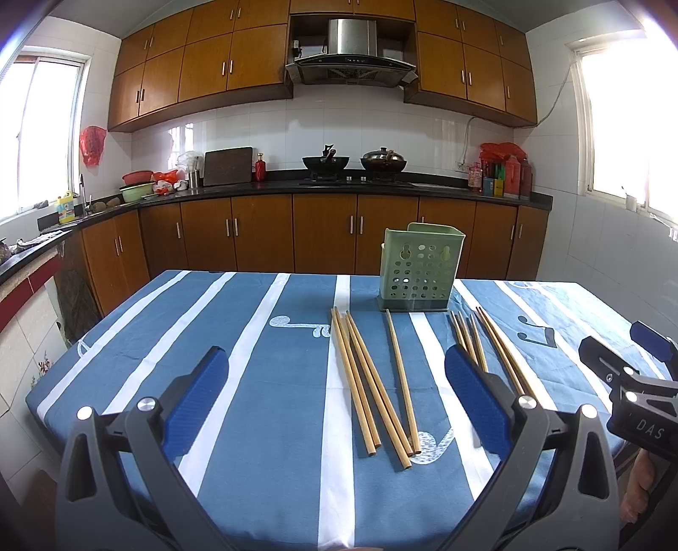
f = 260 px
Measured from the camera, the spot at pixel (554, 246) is 146 cm away.
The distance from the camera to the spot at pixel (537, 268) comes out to 166 cm.
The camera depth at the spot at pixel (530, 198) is 166 cm.
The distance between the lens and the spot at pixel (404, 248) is 39 cm.
